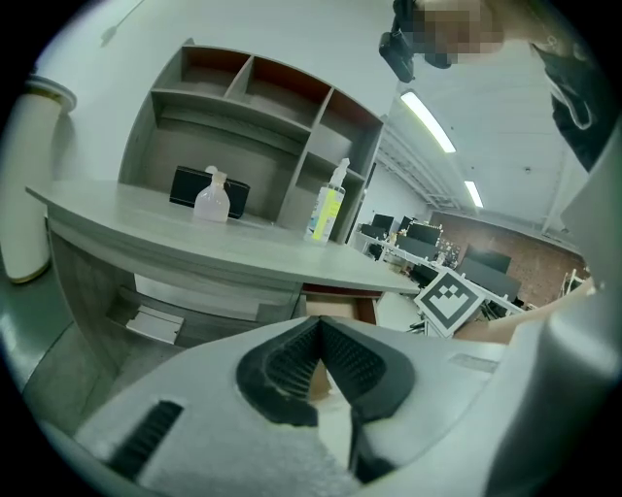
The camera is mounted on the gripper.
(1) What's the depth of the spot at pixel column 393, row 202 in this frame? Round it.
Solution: The depth is 361 cm.
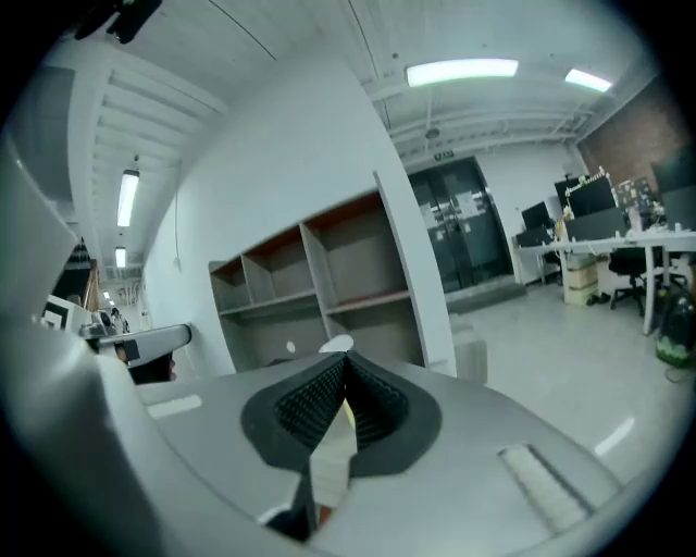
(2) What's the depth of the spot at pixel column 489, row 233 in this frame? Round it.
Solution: The depth is 227 cm.
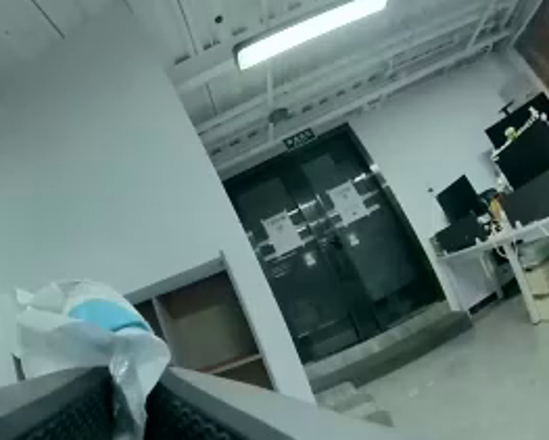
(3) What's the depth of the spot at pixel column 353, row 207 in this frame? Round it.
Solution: The depth is 377 cm.
